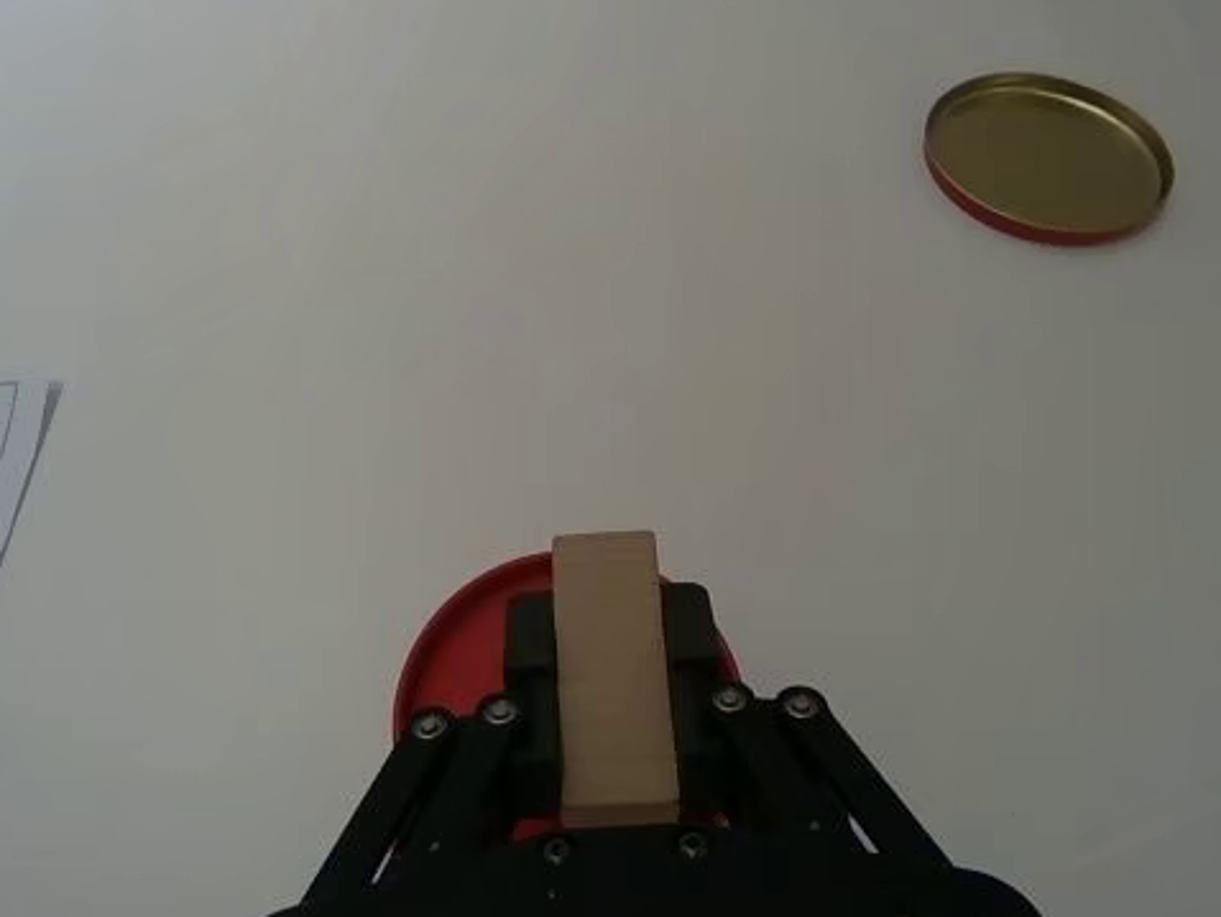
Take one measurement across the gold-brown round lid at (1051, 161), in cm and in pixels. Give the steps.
True span ≈ 6.3 cm
Endpoints: (924, 125), (1167, 194)
Span in pixels = √((1167 - 924)² + (194 - 125)²) = 253 px
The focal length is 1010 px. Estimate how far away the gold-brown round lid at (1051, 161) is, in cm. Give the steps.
Distance = focal length × true span / span in pixels = 1010 × 6.3 / 253 = 25.2 cm
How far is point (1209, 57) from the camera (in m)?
0.298
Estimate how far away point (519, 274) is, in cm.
25.0
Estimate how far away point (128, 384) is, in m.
0.233
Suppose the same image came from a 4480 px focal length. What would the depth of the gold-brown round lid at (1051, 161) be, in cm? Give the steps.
Distance = focal length × true span / span in pixels = 4480 × 6.3 / 253 = 111.6 cm
